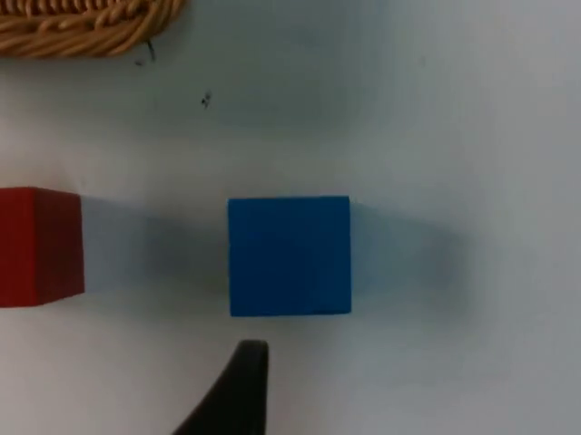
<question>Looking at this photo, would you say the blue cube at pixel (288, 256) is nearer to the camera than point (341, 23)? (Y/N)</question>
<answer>Y</answer>
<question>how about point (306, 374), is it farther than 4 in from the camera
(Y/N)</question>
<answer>Y</answer>
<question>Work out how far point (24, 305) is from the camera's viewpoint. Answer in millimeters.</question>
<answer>approx. 225 mm</answer>
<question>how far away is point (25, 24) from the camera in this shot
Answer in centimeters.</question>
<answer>approx. 21.1 cm</answer>
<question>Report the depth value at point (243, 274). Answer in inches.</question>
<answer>approx. 8.8 in</answer>
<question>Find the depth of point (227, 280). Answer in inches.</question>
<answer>approx. 10.8 in</answer>
